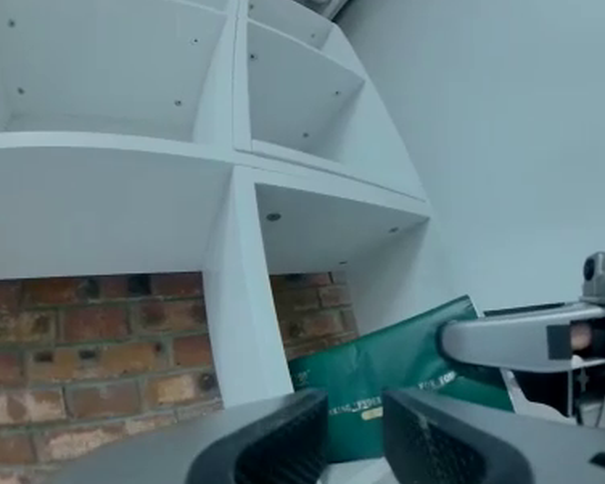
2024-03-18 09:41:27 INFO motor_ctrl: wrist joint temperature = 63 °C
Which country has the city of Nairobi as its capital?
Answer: Nairobi is the capital of Kenya.
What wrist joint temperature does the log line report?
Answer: 63 °C
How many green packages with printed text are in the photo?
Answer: Just one
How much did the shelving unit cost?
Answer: Can't tell from the photo
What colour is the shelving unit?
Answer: The shelving unit is white.
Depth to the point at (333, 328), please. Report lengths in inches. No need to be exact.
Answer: 20 inches from the camera.
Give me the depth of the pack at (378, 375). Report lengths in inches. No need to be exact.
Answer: I'd say 6 inches.
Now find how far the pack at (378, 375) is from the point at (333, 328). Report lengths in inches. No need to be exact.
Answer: The distance is about 15 inches.
